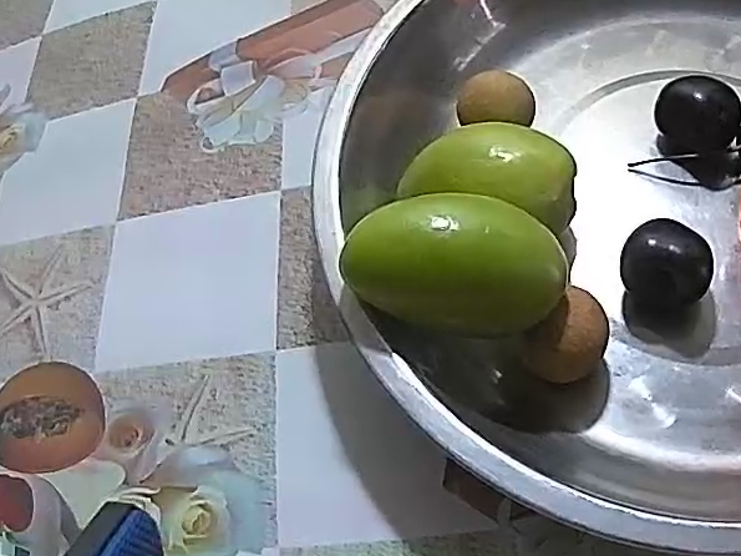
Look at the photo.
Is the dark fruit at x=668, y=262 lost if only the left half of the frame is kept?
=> yes
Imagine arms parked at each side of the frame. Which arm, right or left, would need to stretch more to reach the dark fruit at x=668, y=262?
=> left
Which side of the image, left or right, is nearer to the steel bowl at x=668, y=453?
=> right
